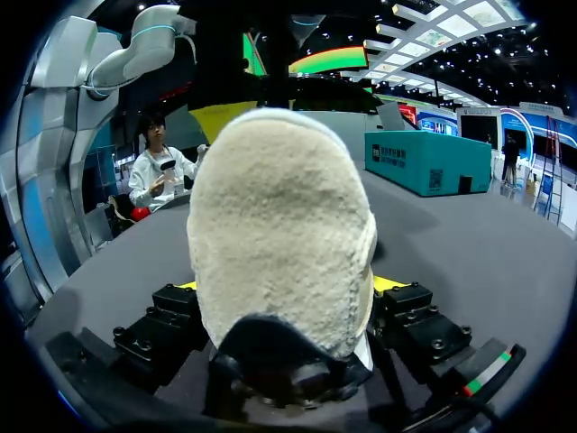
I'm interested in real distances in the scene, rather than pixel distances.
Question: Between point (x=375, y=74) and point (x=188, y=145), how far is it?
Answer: It comes to 205.9 in.

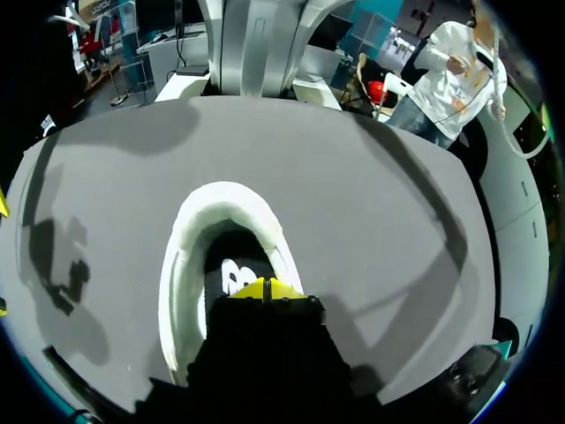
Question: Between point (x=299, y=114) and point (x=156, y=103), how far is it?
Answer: It comes to 10.6 in.

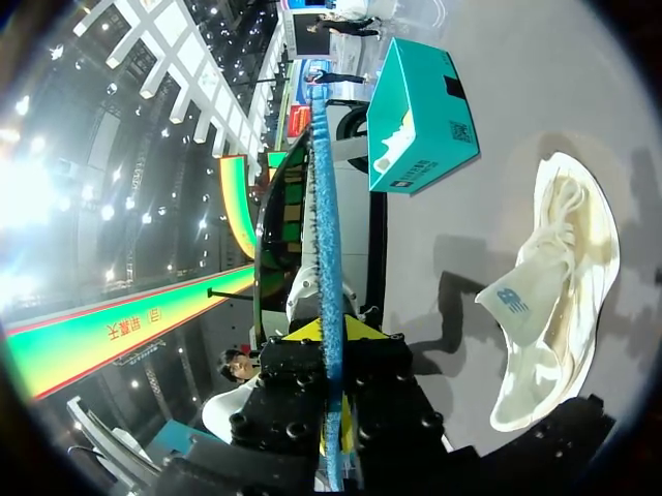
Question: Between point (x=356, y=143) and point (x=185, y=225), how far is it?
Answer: It comes to 247.7 in.

